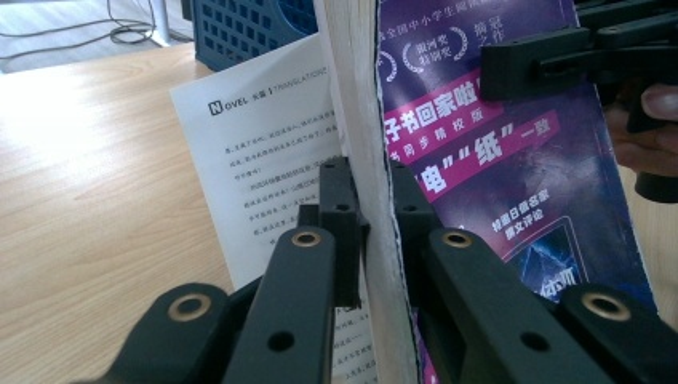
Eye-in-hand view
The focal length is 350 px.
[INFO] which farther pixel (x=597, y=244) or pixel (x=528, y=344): pixel (x=597, y=244)
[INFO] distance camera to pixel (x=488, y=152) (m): 0.152
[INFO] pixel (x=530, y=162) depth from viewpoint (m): 0.156
